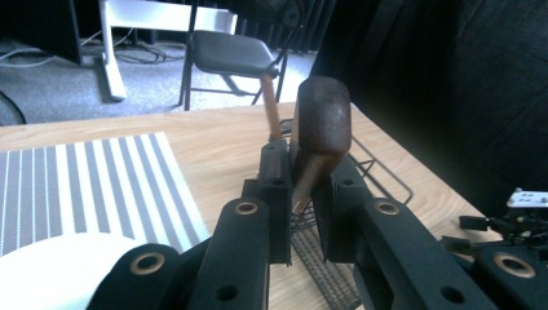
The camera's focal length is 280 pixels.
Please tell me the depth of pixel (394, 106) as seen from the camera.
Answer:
1.526 metres
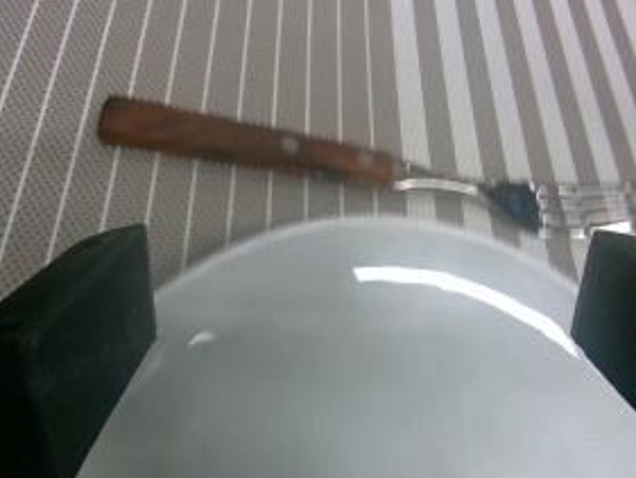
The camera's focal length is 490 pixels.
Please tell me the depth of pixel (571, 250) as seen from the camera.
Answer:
0.188 metres
